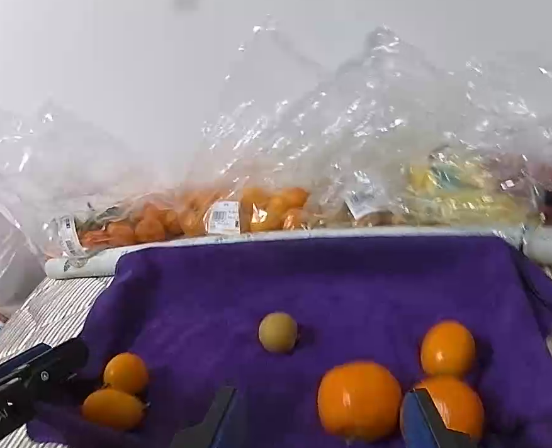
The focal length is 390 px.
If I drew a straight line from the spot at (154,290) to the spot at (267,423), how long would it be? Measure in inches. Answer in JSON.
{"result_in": 7.7}
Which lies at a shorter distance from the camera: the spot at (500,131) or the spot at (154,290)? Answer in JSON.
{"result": "spot at (500,131)"}
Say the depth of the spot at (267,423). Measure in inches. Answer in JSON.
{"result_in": 8.1}
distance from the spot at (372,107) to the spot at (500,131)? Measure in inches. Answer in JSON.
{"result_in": 5.2}
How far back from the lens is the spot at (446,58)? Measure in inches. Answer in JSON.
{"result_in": 15.3}
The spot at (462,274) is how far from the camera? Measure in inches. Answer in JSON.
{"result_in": 10.4}
